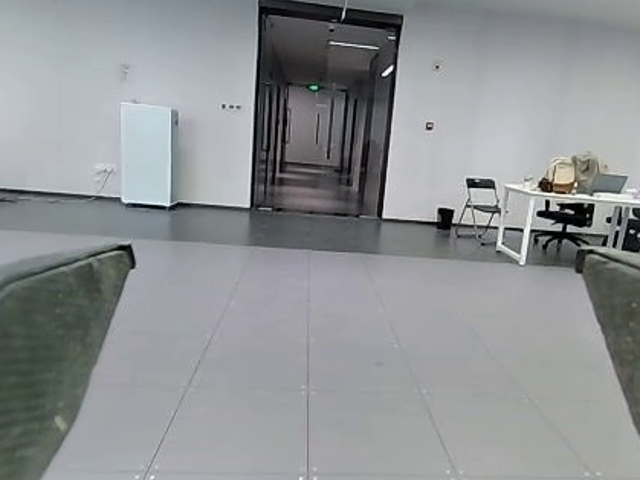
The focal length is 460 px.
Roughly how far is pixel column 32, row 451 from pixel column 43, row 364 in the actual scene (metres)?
0.014m
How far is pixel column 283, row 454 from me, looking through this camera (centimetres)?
137.7cm
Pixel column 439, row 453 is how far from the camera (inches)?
55.2in
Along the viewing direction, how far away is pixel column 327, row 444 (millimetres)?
1430mm
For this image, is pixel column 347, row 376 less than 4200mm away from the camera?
yes
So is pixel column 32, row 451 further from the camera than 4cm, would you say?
yes
